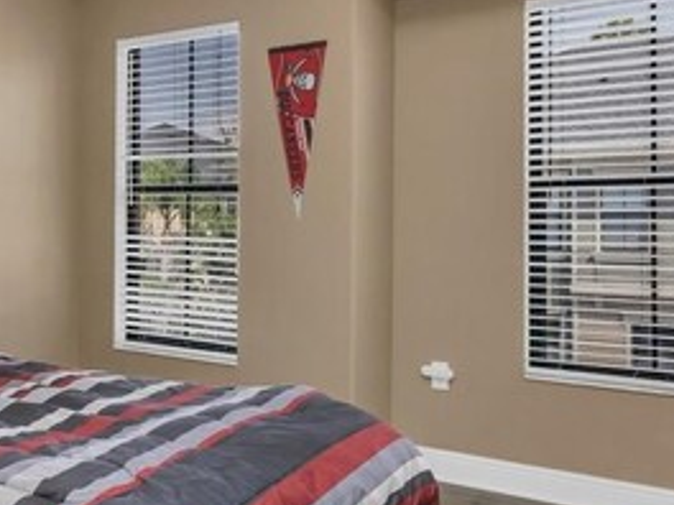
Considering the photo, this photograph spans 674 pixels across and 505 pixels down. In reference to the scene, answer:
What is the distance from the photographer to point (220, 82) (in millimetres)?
4081

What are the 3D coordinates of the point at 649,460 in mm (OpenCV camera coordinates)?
(1270, 860, 3552)

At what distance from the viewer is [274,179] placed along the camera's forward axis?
3907 millimetres

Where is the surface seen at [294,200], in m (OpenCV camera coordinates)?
(-0.22, -0.26, 3.85)

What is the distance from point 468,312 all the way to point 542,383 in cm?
45

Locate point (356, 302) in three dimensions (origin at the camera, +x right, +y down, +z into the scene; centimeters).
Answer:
(7, 23, 374)

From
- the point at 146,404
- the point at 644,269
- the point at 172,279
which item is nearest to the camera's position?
the point at 146,404

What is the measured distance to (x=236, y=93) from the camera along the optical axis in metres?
4.02

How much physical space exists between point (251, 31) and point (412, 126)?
0.93m

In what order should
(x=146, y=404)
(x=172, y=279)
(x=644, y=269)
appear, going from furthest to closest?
(x=172, y=279), (x=644, y=269), (x=146, y=404)

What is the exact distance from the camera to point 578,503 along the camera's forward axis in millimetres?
3652

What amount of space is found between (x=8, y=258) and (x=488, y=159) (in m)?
2.45

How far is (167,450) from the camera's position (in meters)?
1.81

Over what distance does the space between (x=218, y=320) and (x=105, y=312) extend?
71 centimetres

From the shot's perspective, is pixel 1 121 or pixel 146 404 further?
pixel 1 121

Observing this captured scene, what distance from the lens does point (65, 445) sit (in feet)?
5.95

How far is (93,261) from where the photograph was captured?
4394 mm

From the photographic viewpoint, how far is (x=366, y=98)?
376cm

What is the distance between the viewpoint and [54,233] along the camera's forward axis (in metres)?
4.26

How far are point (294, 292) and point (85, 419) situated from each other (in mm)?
1882

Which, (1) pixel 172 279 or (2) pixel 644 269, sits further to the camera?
(1) pixel 172 279

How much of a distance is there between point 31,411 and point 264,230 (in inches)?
77.3
